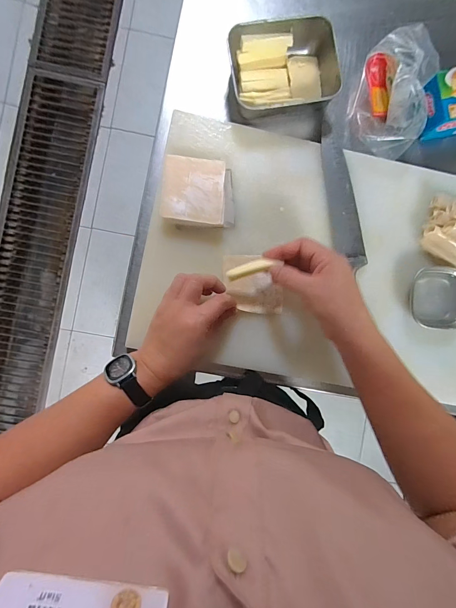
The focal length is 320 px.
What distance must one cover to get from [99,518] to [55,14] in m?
1.880

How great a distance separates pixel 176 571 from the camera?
0.161 meters

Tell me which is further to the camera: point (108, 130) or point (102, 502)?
point (108, 130)

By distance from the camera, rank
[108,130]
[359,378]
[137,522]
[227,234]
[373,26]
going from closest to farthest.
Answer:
[137,522], [359,378], [227,234], [373,26], [108,130]

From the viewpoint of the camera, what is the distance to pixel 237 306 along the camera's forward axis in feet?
1.331

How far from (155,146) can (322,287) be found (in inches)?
11.53

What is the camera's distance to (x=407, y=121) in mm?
427

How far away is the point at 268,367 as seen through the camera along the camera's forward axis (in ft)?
1.354

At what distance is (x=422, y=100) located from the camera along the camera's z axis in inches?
16.08

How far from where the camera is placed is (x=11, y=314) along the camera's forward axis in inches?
55.10

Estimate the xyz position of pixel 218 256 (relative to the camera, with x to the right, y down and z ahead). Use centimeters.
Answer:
(-1.2, -6.1, 41.4)

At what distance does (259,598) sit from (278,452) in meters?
0.079

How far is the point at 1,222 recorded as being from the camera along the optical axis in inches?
50.02

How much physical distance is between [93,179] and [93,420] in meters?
1.226

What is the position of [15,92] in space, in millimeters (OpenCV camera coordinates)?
(-837, -835, 1265)

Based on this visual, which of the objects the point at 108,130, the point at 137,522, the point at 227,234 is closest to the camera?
the point at 137,522

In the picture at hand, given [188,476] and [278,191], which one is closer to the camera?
[188,476]

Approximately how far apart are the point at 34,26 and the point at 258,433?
69.67 inches

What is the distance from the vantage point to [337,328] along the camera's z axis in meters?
0.311

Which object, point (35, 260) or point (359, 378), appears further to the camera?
point (35, 260)

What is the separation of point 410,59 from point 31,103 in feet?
4.796

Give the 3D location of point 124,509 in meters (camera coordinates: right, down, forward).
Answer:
(-0.059, 0.116, 0.181)

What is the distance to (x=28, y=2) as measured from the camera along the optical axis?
50.60 inches
